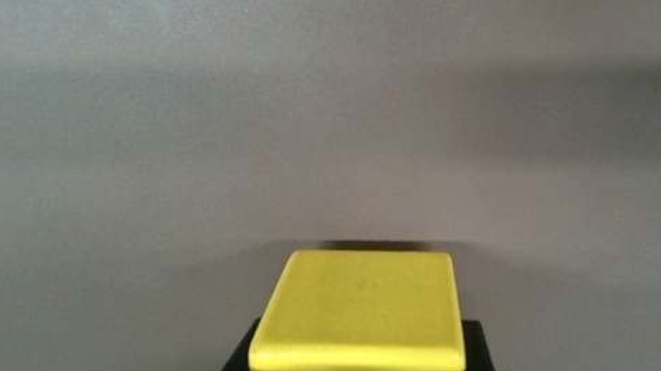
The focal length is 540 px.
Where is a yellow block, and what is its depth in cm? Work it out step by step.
Location: (357, 348)
Edges: (250, 368), (463, 368)
Apparent size = 463 − 250 = 213 px
Physical size ≈ 5.0 cm
Distance = focal length × physical size / apparent size = 540 × 5.0 / 213 = 12.7 cm
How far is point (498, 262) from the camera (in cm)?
18.2
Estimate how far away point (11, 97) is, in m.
0.17
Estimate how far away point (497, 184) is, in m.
0.18
